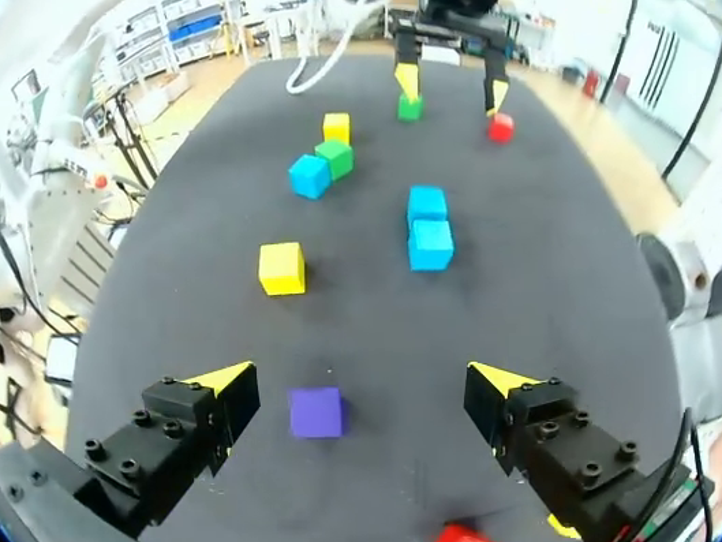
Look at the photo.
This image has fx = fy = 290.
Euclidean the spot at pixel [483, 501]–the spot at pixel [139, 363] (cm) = 29.3
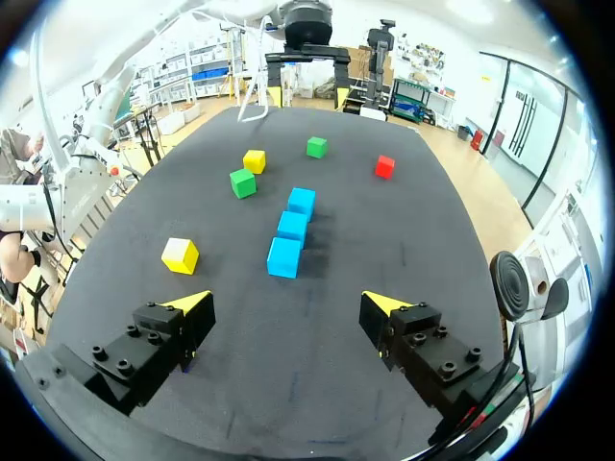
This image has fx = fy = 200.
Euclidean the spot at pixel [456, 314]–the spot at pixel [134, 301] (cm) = 39.7
